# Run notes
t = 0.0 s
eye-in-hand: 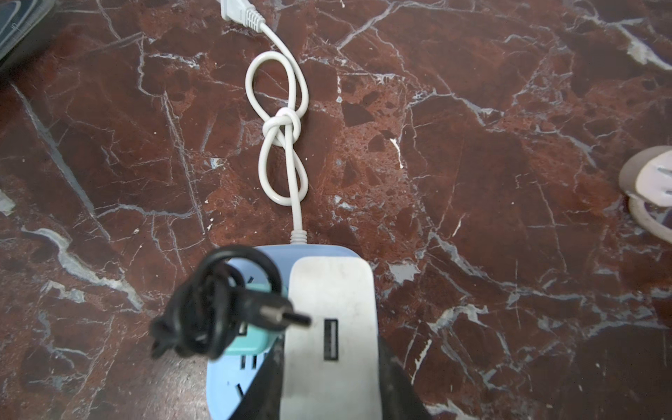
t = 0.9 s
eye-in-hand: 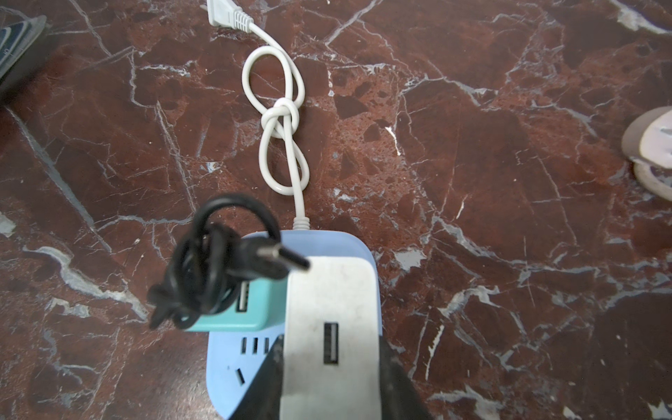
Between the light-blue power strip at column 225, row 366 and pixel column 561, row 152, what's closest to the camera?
That would be the light-blue power strip at column 225, row 366.
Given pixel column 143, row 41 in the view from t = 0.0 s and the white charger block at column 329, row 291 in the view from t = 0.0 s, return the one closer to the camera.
The white charger block at column 329, row 291 in the view from t = 0.0 s is closer to the camera.
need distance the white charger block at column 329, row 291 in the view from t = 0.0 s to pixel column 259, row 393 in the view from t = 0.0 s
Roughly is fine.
3 cm
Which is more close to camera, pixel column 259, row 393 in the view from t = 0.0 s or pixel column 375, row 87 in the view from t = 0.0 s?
Pixel column 259, row 393 in the view from t = 0.0 s is closer to the camera.
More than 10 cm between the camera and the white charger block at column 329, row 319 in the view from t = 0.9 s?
no
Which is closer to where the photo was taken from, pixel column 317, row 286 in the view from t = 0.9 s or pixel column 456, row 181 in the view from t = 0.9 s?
That would be pixel column 317, row 286 in the view from t = 0.9 s.
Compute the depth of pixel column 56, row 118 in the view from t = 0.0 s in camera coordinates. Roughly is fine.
It's roughly 22 cm from the lens.
